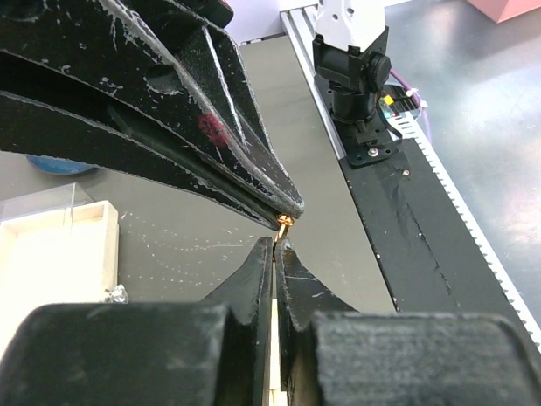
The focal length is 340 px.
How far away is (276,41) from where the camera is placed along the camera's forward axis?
0.65 meters

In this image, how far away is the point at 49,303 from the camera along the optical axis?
380 millimetres

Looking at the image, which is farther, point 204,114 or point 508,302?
point 508,302

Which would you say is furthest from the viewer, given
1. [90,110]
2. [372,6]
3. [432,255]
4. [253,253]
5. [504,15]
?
[504,15]

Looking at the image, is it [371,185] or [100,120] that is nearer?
[100,120]

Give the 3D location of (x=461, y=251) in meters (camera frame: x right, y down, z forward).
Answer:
(0.222, 0.057, 0.393)

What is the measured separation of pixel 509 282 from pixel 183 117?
0.41 meters

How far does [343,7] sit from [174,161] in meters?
0.32

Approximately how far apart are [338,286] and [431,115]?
0.991 feet

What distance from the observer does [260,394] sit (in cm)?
6.8

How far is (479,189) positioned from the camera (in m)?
0.43

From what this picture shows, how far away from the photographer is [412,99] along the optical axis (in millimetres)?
525

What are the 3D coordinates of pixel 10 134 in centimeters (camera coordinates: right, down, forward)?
(-6.2, -1.7, 8.1)

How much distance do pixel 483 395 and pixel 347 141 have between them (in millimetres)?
482

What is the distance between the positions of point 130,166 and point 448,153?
1.538 ft

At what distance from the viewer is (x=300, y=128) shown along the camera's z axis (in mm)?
525

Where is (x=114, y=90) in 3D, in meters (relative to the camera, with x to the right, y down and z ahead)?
(-0.038, -0.028, 0.083)

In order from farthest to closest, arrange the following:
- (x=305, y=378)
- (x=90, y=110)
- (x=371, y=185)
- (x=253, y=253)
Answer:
1. (x=371, y=185)
2. (x=253, y=253)
3. (x=90, y=110)
4. (x=305, y=378)

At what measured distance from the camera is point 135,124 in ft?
0.32

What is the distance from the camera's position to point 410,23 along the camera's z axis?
625mm

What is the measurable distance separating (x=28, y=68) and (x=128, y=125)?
0.03 metres

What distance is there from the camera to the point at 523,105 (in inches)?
19.53

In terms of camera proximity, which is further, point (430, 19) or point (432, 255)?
point (430, 19)
